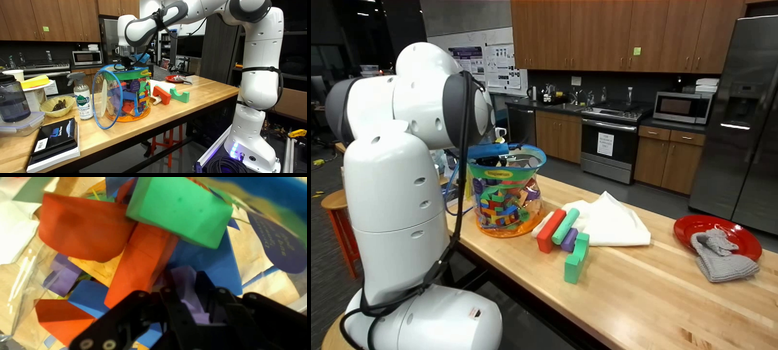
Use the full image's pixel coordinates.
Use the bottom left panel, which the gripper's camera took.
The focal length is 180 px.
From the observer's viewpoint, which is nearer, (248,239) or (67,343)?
(67,343)

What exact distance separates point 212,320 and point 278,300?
0.337 meters

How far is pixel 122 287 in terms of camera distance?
16.8 cm

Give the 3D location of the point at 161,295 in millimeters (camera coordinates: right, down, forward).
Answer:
(5, 21, 120)

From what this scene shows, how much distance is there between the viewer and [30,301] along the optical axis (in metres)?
0.392

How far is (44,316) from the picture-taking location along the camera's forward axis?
205 millimetres

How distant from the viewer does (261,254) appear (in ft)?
1.129

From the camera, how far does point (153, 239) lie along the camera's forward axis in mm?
151

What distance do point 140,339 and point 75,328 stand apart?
0.097m

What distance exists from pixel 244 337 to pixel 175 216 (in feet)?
0.285

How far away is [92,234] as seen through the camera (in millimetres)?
138

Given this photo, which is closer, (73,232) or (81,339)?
(81,339)

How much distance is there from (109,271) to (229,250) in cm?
12.5

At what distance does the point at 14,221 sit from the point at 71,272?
0.603 ft

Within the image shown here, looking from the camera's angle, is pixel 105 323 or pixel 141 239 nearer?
pixel 105 323

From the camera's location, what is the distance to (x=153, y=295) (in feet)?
0.425

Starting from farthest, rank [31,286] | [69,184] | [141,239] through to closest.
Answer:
1. [31,286]
2. [69,184]
3. [141,239]

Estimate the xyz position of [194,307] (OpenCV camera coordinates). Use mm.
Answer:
(33, 35, 143)

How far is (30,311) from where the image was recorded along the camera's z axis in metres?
0.404

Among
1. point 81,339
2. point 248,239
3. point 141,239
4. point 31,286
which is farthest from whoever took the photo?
point 31,286

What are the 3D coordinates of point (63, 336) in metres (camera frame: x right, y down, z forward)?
(-0.121, 0.097, 0.236)

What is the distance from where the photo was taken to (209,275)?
0.565 ft
